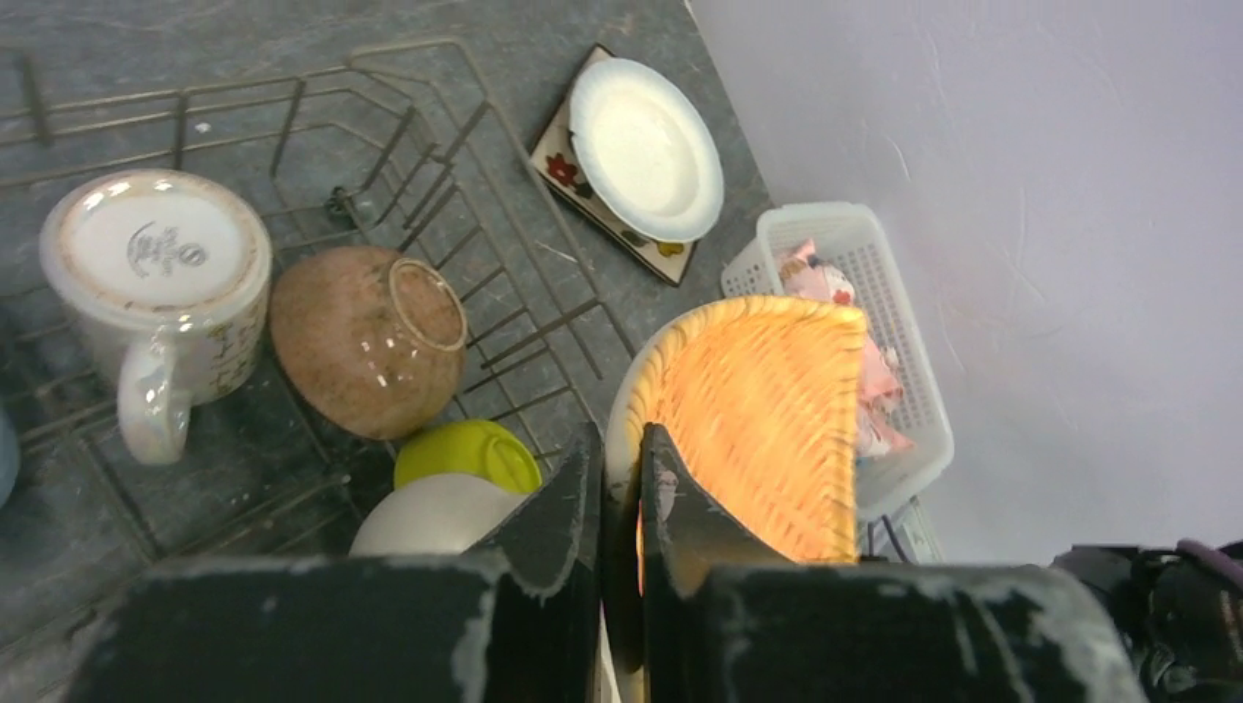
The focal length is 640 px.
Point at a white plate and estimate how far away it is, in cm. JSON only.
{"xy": [645, 150], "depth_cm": 70.1}
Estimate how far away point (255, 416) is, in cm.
43.1
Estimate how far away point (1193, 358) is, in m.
0.64
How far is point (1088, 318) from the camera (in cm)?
69.3
